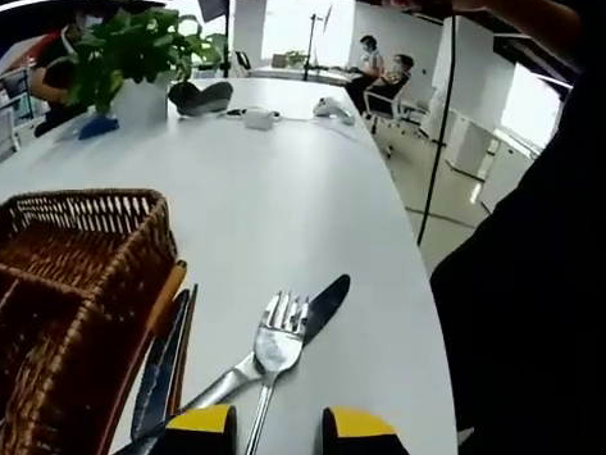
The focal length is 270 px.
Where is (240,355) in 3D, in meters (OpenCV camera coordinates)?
(-0.036, 0.073, 0.140)

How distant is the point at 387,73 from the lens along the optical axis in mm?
2344

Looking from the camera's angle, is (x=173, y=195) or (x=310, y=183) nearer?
(x=173, y=195)

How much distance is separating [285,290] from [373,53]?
3579 millimetres

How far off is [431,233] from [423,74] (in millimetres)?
3929

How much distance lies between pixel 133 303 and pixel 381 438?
0.15 m

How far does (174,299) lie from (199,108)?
20.77 inches

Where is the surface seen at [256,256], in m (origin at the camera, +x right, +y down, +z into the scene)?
(-0.036, 0.023, 0.210)

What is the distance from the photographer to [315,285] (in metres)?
0.19

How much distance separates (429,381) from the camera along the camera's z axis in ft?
0.45

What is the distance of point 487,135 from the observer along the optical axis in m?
2.49

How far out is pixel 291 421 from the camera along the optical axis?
11.2 centimetres

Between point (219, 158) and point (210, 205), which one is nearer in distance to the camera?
point (210, 205)

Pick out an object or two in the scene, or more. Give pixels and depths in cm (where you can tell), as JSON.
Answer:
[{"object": "potted green plant", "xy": [133, 54]}, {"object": "dark knife", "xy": [324, 306], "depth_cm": 17.6}, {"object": "brown wicker basket", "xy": [101, 280], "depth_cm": 10.6}, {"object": "steel fork", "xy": [278, 332], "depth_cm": 15.4}]

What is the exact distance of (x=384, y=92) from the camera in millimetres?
2362

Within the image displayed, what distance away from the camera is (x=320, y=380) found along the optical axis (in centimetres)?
13.4

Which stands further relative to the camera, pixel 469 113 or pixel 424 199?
pixel 469 113

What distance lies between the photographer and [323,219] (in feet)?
0.87
